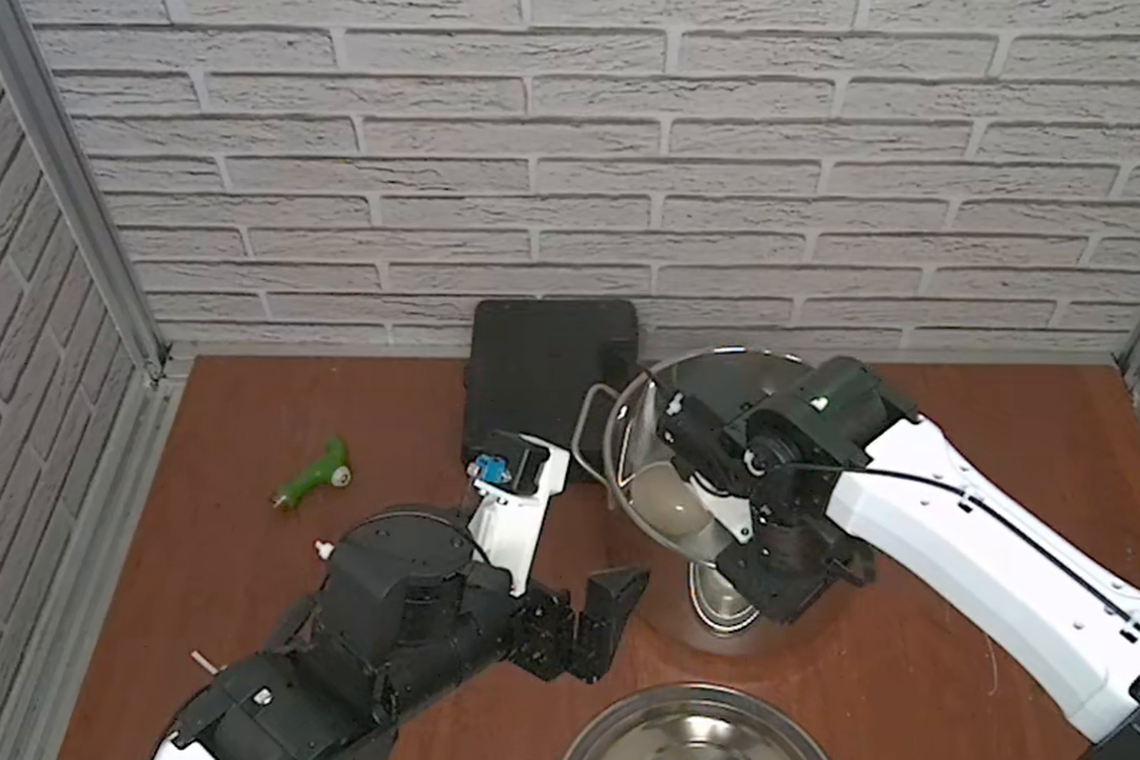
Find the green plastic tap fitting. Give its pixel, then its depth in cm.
(330, 466), 110.7 cm
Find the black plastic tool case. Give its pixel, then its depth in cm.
(532, 366), 115.3 cm
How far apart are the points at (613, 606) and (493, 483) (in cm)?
10.4
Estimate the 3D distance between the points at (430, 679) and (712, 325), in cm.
76.5
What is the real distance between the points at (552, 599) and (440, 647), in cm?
8.2
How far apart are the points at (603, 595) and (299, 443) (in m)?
0.629
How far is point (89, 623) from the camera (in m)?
1.024
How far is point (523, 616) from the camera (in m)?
0.620
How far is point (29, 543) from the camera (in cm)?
102.1
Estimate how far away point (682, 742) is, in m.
1.033
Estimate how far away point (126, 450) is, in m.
1.195
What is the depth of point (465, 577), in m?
0.523
